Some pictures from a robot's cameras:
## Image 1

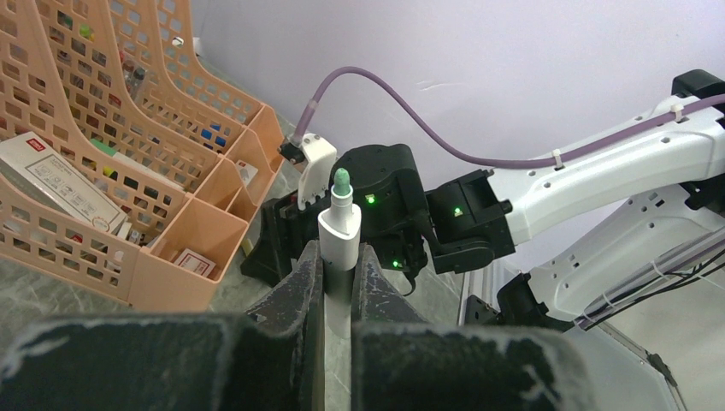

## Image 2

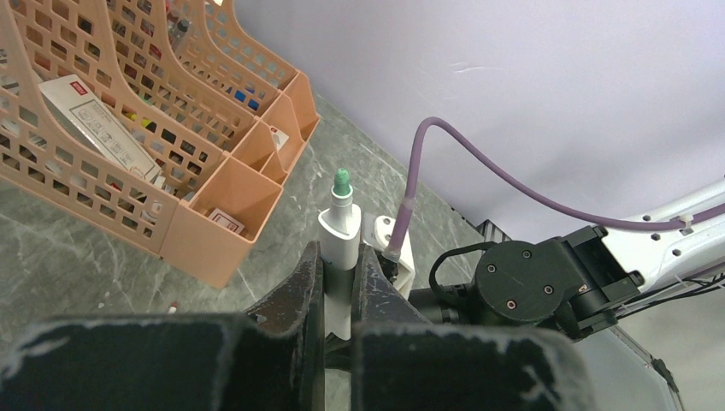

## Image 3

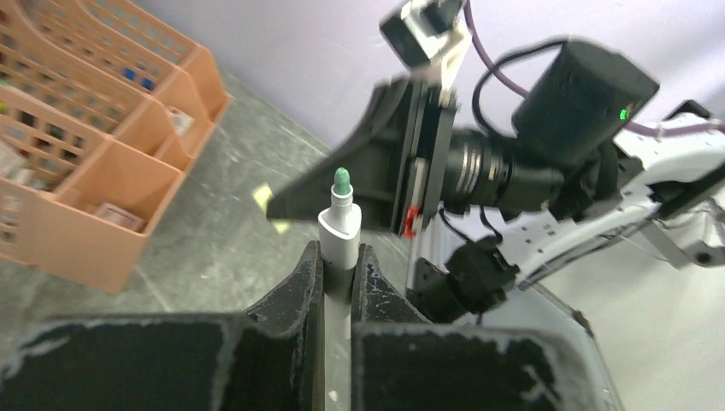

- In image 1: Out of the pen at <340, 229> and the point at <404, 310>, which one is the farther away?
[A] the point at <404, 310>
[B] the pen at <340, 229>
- [B]
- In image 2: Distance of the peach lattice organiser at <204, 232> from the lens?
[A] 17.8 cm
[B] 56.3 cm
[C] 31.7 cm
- [C]
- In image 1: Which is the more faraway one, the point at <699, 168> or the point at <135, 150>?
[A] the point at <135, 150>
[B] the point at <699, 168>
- [A]
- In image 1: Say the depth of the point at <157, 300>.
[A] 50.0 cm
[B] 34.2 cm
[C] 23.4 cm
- [B]
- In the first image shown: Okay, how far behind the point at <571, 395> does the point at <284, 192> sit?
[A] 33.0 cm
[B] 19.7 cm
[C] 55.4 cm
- [C]
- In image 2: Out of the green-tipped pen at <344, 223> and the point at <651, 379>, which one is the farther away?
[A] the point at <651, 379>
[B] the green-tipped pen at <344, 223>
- [A]
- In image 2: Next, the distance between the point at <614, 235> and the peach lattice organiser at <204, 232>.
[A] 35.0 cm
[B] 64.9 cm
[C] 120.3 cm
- [A]
